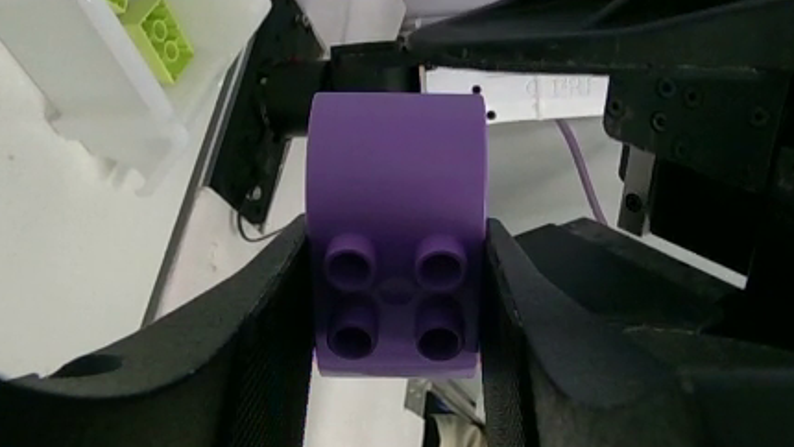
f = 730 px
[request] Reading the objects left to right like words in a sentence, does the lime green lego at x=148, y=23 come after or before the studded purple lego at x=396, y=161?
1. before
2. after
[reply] 1
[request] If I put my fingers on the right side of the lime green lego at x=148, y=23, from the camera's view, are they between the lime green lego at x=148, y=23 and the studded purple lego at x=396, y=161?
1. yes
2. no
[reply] 1
